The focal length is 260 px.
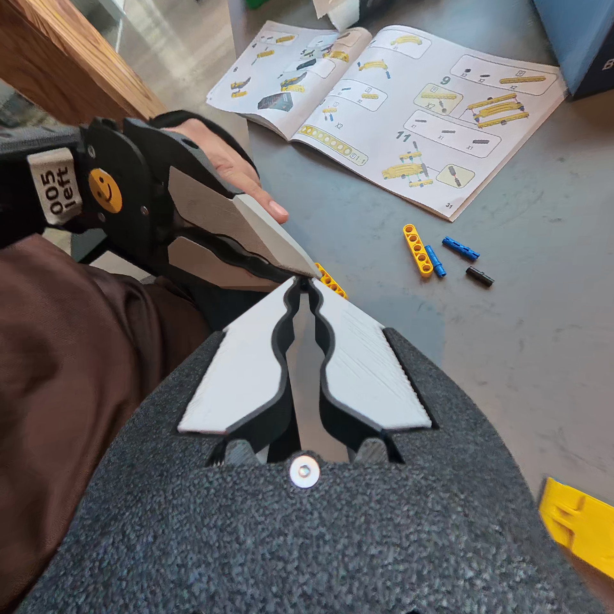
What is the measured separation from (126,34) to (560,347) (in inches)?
175.51

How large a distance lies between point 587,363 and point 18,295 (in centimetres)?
39.7

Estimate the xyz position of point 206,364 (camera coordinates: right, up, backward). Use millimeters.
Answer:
(-32, -18, -81)

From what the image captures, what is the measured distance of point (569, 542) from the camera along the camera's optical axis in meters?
0.111

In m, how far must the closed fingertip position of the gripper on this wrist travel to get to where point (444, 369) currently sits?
0.098

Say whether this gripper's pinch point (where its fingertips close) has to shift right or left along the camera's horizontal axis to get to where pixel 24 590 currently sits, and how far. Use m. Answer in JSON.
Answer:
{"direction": "left", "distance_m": 0.203}

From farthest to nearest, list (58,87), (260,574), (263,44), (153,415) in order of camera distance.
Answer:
(58,87)
(263,44)
(153,415)
(260,574)

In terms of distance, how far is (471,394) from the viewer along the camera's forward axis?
147 millimetres

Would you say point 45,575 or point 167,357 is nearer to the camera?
point 45,575

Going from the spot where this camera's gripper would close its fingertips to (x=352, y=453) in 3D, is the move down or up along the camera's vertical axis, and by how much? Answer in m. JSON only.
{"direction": "down", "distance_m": 0.091}

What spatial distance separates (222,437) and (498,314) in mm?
164

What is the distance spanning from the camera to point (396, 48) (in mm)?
222

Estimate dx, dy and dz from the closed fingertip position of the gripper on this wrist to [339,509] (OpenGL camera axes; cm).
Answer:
(0.6, -5.0, 10.7)

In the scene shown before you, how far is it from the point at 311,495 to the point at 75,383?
262 millimetres

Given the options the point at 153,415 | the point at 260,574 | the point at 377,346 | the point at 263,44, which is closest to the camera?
the point at 260,574

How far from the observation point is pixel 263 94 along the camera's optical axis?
289 millimetres

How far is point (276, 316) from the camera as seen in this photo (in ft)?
0.339

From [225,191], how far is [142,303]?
0.766 ft

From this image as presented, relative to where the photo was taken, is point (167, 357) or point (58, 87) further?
point (58, 87)

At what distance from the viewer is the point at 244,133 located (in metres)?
1.434

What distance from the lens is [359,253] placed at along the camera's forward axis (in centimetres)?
20.0

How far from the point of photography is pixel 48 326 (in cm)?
22.3

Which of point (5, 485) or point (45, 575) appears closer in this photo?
point (45, 575)

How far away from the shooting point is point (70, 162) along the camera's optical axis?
0.498 ft

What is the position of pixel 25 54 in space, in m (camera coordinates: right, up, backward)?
(-0.584, 0.524, -0.535)

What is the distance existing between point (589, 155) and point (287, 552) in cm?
24.6

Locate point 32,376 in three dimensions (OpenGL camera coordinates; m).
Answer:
(-0.217, -0.055, -0.204)
